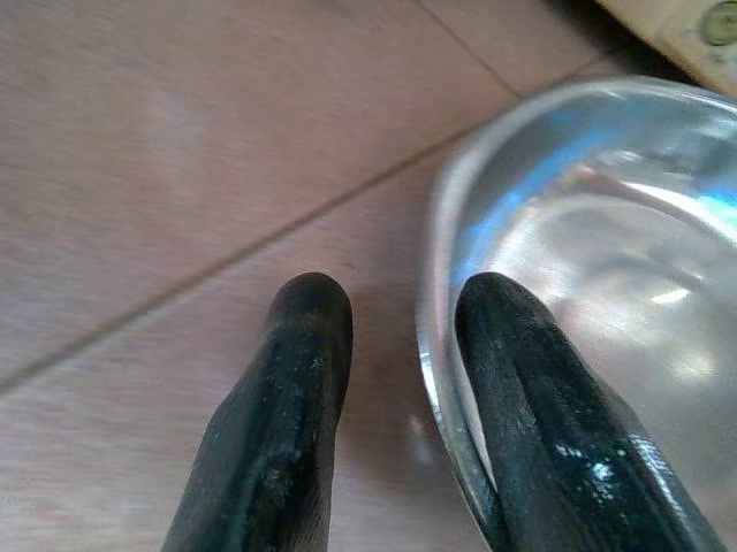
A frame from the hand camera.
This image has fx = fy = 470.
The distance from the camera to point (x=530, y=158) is 139 mm.
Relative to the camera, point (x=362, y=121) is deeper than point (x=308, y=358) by 87 mm.
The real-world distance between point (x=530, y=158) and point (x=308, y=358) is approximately 103 mm.
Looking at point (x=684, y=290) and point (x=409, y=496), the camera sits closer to point (x=409, y=496).
